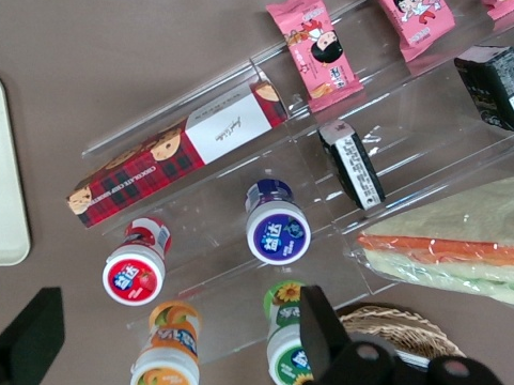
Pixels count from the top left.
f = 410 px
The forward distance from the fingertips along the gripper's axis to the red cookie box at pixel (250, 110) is 0.244 metres.
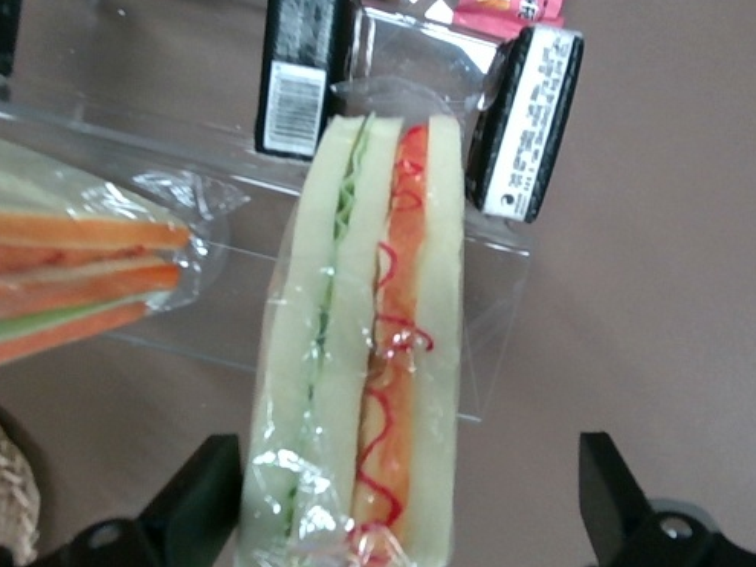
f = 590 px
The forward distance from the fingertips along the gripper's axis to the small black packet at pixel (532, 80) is 0.080 metres.
